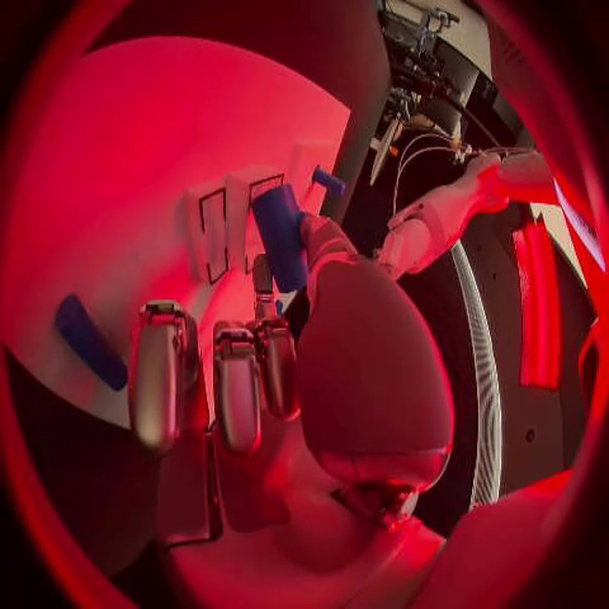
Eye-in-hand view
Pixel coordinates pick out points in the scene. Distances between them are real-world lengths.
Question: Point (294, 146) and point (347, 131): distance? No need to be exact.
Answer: About 181 millimeters, straight-line.

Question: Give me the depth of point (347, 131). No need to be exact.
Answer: I'd estimate 238 millimeters.

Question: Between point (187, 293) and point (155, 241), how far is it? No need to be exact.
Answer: roughly 48 millimeters

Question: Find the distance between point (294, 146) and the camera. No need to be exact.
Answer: About 140 millimeters.

